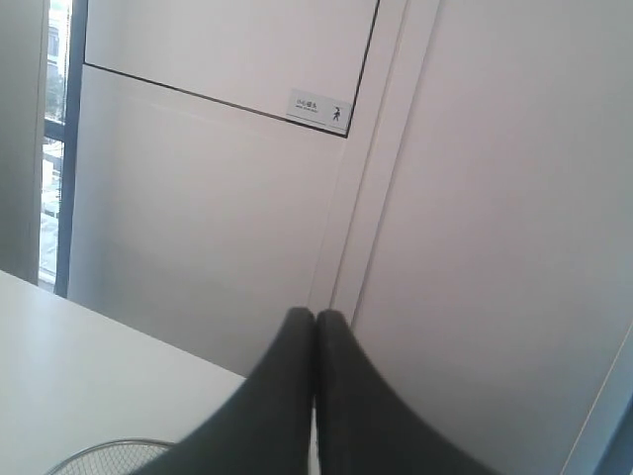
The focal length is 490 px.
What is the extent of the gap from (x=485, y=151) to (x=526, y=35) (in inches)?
7.93

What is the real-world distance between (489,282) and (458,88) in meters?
0.364

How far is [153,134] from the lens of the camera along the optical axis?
1125mm

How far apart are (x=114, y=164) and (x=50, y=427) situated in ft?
2.230

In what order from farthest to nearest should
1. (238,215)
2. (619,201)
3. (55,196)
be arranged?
(55,196) → (238,215) → (619,201)

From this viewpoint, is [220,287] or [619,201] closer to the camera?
[619,201]

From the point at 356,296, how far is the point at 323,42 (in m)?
0.518

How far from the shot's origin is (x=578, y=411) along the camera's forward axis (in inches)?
36.16

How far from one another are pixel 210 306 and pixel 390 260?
1.539ft

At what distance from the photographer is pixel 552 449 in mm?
949

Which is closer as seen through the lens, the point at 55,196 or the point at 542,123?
the point at 542,123

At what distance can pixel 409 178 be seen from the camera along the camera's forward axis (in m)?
0.938

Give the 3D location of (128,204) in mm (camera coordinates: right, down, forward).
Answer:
(-459, -32, 1199)

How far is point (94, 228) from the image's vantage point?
4.109 ft

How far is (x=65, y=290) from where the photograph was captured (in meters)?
1.318

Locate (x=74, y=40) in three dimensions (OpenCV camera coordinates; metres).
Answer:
(-0.552, -0.407, 1.128)

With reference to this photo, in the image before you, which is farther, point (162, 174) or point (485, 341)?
point (162, 174)

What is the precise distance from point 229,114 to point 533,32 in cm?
59.8

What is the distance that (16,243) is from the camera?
1296mm

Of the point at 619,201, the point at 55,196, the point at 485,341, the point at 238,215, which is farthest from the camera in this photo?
the point at 55,196

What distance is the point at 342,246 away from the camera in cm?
101.9

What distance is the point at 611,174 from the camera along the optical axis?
824 millimetres

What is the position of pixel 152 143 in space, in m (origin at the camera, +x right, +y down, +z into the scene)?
(-0.376, -0.170, 1.132)
